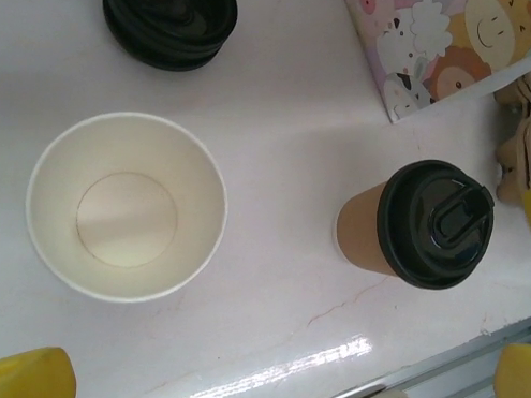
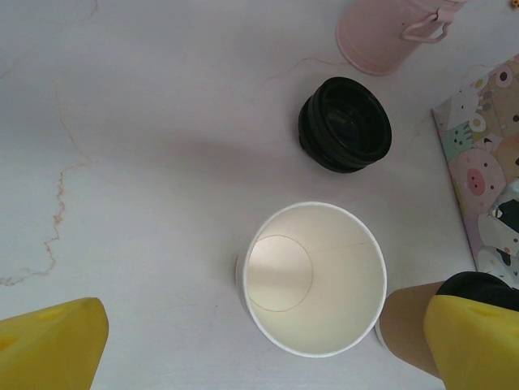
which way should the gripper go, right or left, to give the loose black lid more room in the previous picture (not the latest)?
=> right
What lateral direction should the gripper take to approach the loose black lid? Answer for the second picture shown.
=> right
